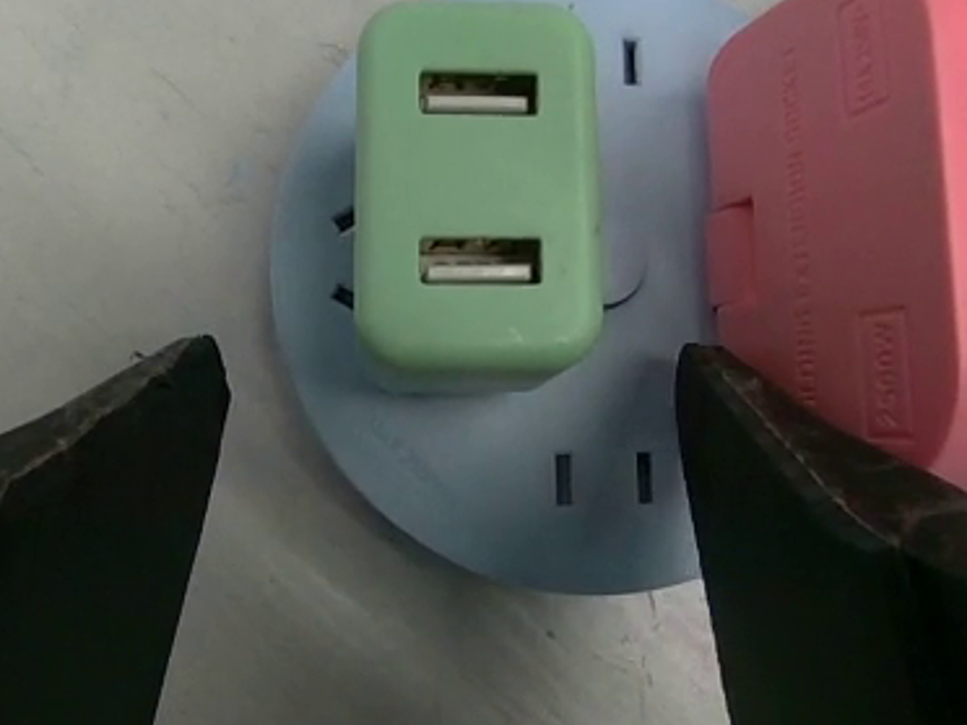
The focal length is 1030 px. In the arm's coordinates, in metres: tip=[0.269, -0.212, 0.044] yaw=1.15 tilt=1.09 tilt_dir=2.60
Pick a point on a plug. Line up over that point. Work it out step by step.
Plug: at (482, 268)
Spot straight below the gripper: (445, 365)
Error right in the image ≈ -0.005 m (as if seen from straight overhead; perspective puts the point's pixel right of the landing spot)
Error up in the image ≈ 0.006 m
Image right, in the arm's axes = (cos(yaw), sin(yaw)) = (cos(1.15), sin(1.15)) = (0.408, 0.913)
Image up, in the arm's axes = (-sin(yaw), cos(yaw)) = (-0.913, 0.408)
Move = error right × image right + error up × image up = -0.005 × (0.408, 0.913) + 0.006 × (-0.913, 0.408) = (-0.008, -0.002) m
Target = tip + move = (0.269, -0.212) + (-0.008, -0.002) = (0.261, -0.214) m
Distance to move = √((-0.008)² + (-0.002)²) = 0.008 m
Lined up to begin with (within 0.02 m)? 0.008 < 0.02, so yes
